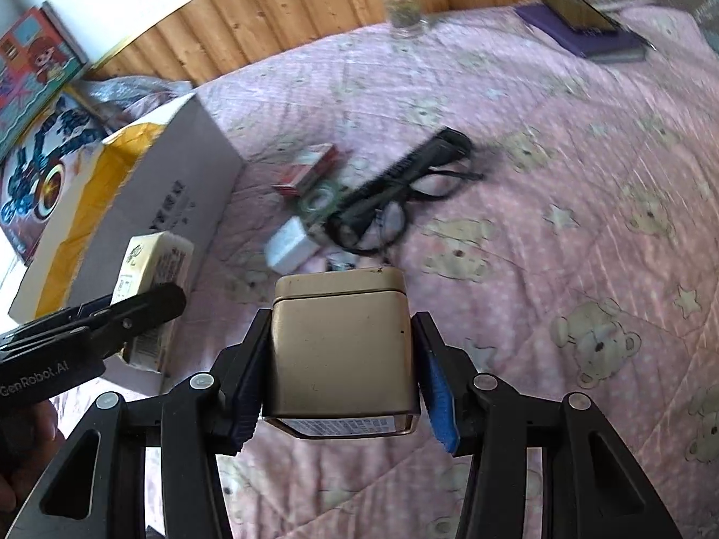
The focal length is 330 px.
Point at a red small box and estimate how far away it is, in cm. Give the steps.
Position in the image: (315, 159)
Edges: (280, 193), (333, 143)
Span in the image = √((333 - 280)² + (193 - 143)²) = 73 px
Actual span ≈ 7.5 cm
Distance from the camera = focal length · actual span / span in the image = 330 · 7.5 / 73 = 33.9 cm
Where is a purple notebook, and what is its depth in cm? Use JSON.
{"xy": [599, 48], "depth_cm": 29.6}
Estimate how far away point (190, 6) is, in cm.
55.6
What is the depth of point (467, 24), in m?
0.44
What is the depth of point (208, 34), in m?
0.62
